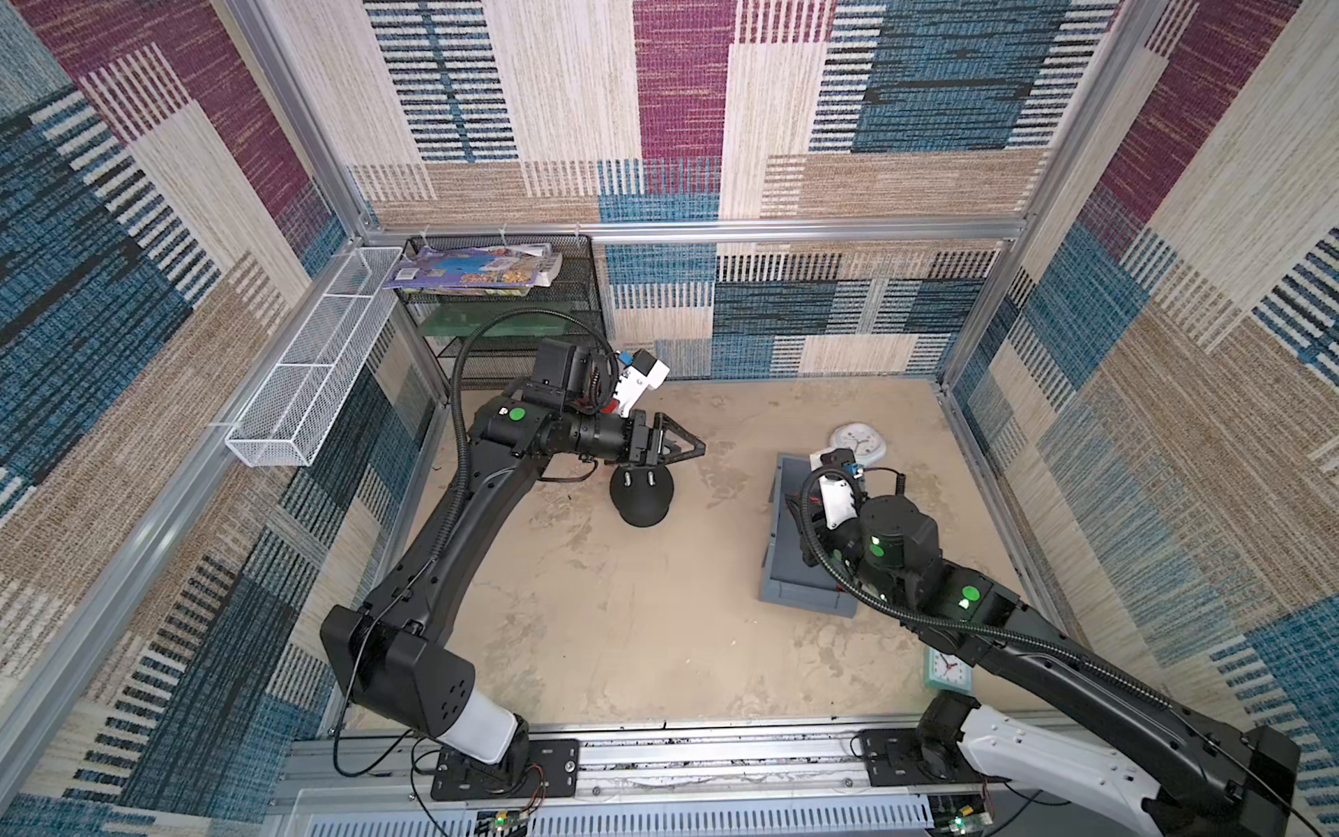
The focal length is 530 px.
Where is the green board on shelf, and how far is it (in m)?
(463, 319), 1.000 m
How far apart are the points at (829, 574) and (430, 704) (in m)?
0.353
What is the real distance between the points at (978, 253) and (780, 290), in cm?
38.1
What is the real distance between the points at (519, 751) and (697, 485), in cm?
54.9
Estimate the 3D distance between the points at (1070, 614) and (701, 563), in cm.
63.6
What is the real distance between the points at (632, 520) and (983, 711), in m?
0.607
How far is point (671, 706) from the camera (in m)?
0.807
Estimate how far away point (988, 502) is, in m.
1.049
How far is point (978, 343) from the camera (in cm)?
115.8
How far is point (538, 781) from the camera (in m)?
0.736
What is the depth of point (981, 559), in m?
0.954
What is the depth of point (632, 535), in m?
0.996
